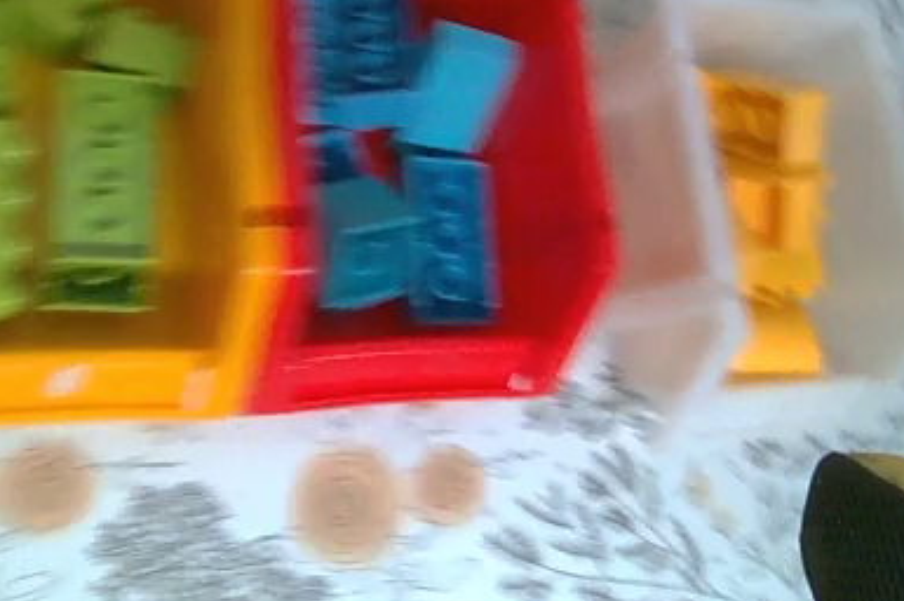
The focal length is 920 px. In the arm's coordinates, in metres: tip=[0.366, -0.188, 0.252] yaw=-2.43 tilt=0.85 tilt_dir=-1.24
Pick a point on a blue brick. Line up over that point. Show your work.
Blue brick: at (466, 78)
Spot straight below the gripper: (80, 484)
Gap right in the picture ≈ 0.124 m
Gap up in the picture ≈ 0.142 m
Picture right, in the arm's axes = (cos(yaw), sin(yaw)) = (cos(-2.43), sin(-2.43)) = (-0.757, -0.653)
Picture up, in the arm's axes = (-sin(yaw), cos(yaw)) = (0.653, -0.757)
Move = gap right · picture right + gap up · picture up = 0.124 · (-0.757, -0.653) + 0.142 · (0.653, -0.757) = (-0.001, -0.188) m
Goal = tip + move = (0.366, -0.188) + (-0.001, -0.188) = (0.365, -0.376) m
Length of the move = √((-0.001)² + (-0.188)²) = 0.188 m
Lined up already (within 0.02 m)? 0.188 ≥ 0.02, so no
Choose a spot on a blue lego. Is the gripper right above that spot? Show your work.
Blue lego: at (367, 219)
Spot straight below the gripper: (80, 484)
Gap right in the picture ≈ 0.080 m
Gap up in the picture ≈ 0.083 m
Picture right, in the arm's axes = (cos(yaw), sin(yaw)) = (cos(-2.43), sin(-2.43)) = (-0.757, -0.653)
Picture up, in the arm's axes = (-sin(yaw), cos(yaw)) = (0.653, -0.757)
Move = gap right · picture right + gap up · picture up = 0.080 · (-0.757, -0.653) + 0.083 · (0.653, -0.757) = (-0.006, -0.115) m
Goal = tip + move = (0.366, -0.188) + (-0.006, -0.115) = (0.360, -0.303) m
Length of the move = √((-0.006)² + (-0.115)²) = 0.115 m
Lined up (within 0.02 m)? 0.115 ≥ 0.02, so no
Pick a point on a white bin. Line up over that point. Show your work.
White bin: at (675, 318)
Spot straight below the gripper: (80, 484)
Gap right in the picture ≈ 0.206 m
Gap up in the picture ≈ 0.056 m
Picture right, in the arm's axes = (cos(yaw), sin(yaw)) = (cos(-2.43), sin(-2.43)) = (-0.757, -0.653)
Picture up, in the arm's axes = (-sin(yaw), cos(yaw)) = (0.653, -0.757)
Move = gap right · picture right + gap up · picture up = 0.206 · (-0.757, -0.653) + 0.056 · (0.653, -0.757) = (-0.119, -0.177) m
Goal = tip + move = (0.366, -0.188) + (-0.119, -0.177) = (0.247, -0.365) m
Length of the move = √((-0.119)² + (-0.177)²) = 0.213 m
Lined up already (within 0.02 m)? 0.213 ≥ 0.02, so no
